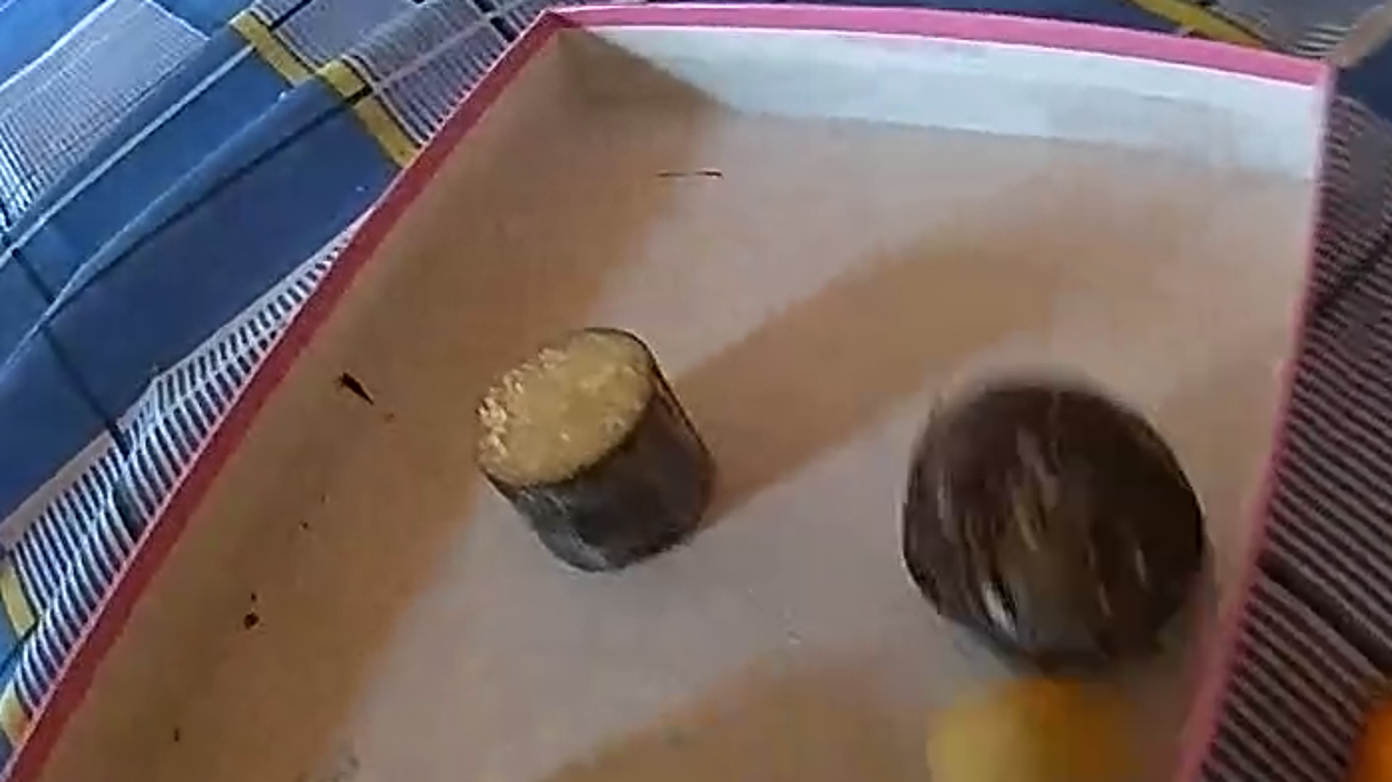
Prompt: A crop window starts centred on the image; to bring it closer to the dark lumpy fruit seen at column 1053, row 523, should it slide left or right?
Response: right

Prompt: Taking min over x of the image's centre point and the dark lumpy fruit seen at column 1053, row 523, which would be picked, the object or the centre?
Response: the centre

